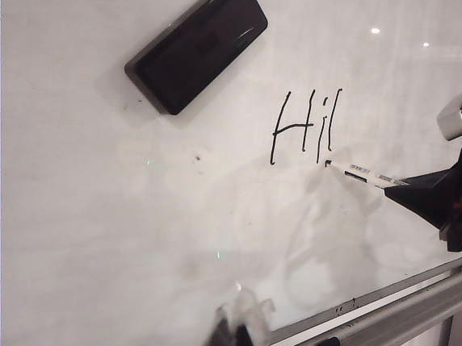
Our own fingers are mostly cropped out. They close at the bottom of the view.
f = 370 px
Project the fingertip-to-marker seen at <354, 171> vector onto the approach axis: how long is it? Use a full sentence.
Along where the gripper points, the separation between its tips and the marker seen at <354, 171> is 32.6 cm.
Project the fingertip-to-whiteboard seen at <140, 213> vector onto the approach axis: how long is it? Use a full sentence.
Along where the gripper points, the separation between its tips and the whiteboard is 20.6 cm.
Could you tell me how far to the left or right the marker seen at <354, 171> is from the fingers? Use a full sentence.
The left/right displacement of the marker seen at <354, 171> relative to the tool tip is 11.2 cm right.
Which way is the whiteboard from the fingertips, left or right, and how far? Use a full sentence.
The lateral move that lines the hand up with the whiteboard is 10.3 cm left.
